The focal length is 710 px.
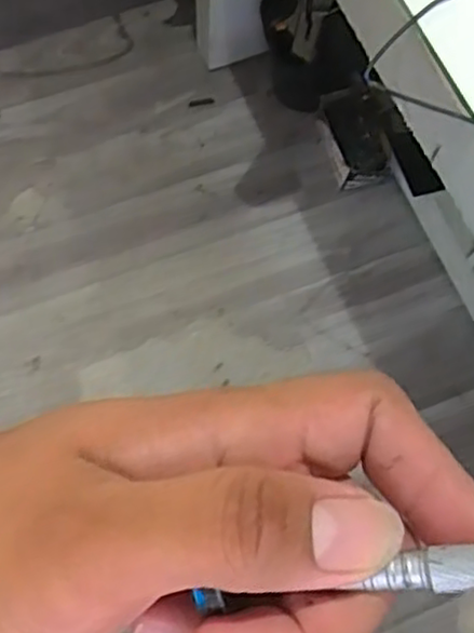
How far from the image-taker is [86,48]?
1.504 meters

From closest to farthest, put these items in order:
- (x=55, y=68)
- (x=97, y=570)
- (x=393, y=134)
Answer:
(x=97, y=570) → (x=393, y=134) → (x=55, y=68)

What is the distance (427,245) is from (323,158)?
0.268 metres

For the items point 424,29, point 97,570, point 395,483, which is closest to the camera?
point 97,570

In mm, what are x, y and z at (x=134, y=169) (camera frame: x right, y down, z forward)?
(-223, -320, 1509)

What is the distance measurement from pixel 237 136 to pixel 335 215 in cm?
27.1

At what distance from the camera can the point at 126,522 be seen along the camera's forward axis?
14.4 cm

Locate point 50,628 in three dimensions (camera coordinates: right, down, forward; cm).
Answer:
(-3.6, 6.0, 14.3)

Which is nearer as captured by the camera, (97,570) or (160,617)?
(97,570)

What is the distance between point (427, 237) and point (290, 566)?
1273 mm

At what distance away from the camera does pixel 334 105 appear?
4.552ft

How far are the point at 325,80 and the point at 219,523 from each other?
1.319 m

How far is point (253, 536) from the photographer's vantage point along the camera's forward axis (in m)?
0.144

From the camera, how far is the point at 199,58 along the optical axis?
4.983 feet

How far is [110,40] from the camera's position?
1.524 meters

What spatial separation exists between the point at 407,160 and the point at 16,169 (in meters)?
0.786

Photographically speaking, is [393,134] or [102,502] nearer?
[102,502]

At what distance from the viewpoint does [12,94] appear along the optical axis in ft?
4.858

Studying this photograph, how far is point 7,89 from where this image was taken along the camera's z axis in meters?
1.485

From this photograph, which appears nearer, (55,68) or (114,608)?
(114,608)

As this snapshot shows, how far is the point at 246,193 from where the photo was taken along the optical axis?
4.796 feet

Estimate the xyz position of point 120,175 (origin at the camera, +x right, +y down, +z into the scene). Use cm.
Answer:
(-25.5, -30.8, 152.0)
